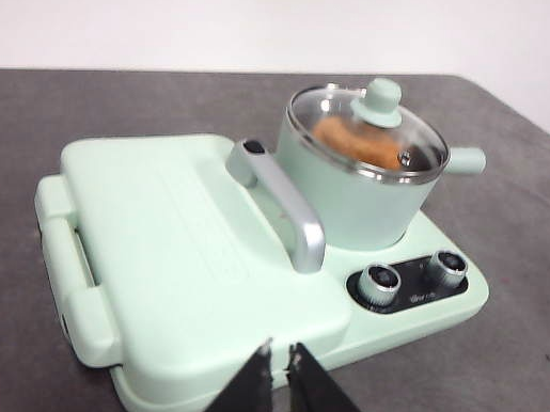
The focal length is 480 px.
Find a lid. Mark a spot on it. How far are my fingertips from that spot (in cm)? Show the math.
Where the fingertips would meet: pixel (285, 360), depth ~ 12.3 cm
Lid: pixel (360, 128), depth ~ 44.1 cm
Ahead = object depth - fingertip depth = 44.1 - 12.3 = 31.8 cm
Right of the fingertips ~ 7.1 cm
Down from the fingertips ~ -13.5 cm
Straight-line distance = sqrt(ahead**2 + right**2 + down**2) = sqrt(31.8**2 + 7.1**2 + (-13.5)**2) = 35.3 cm
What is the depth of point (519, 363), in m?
0.478
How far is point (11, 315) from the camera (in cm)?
38.1
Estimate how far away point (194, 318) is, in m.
0.317
